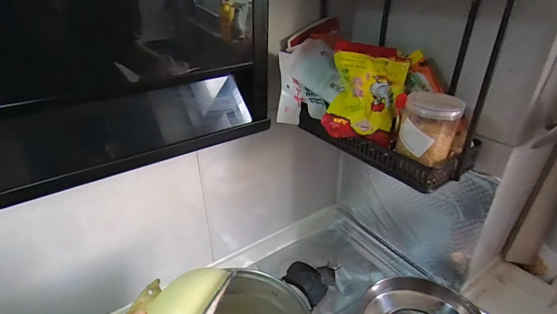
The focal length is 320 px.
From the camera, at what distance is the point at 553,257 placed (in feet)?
2.46

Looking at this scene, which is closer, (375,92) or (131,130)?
(375,92)

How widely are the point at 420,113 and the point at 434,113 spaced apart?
0.02 m

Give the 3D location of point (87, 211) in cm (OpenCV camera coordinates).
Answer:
(-34.5, 9.9, 56.8)

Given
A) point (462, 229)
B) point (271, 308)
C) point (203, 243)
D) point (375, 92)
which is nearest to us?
point (271, 308)

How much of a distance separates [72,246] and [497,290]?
95.0 centimetres

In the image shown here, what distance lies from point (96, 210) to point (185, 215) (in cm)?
18.5

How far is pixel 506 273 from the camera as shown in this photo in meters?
0.80

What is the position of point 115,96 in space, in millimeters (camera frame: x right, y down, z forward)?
(-539, -199, 1038)

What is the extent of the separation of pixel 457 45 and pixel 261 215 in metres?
0.60

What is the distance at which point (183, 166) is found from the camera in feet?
2.14

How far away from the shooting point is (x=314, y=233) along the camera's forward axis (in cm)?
97.3

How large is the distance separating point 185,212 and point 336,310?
0.42m

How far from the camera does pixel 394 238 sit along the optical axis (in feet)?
2.80

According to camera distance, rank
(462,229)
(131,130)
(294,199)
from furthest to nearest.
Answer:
(131,130), (294,199), (462,229)

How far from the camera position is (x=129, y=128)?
1061 millimetres

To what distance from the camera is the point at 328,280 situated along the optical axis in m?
0.83

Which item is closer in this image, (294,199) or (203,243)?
(203,243)

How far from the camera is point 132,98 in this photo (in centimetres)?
104.8

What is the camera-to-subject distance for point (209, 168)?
0.69 meters

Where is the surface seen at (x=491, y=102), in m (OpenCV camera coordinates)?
(0.371, -0.095, 0.565)

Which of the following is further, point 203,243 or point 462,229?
point 203,243

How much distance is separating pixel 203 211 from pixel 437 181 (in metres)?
0.48
